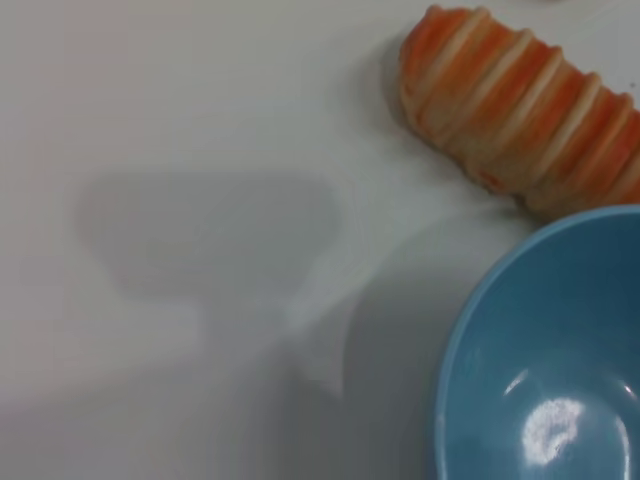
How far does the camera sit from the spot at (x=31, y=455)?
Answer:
About 210 mm.
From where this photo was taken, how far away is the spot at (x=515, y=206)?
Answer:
Around 264 mm.
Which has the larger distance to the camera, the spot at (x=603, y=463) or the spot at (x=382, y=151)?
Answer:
The spot at (x=382, y=151) is further.
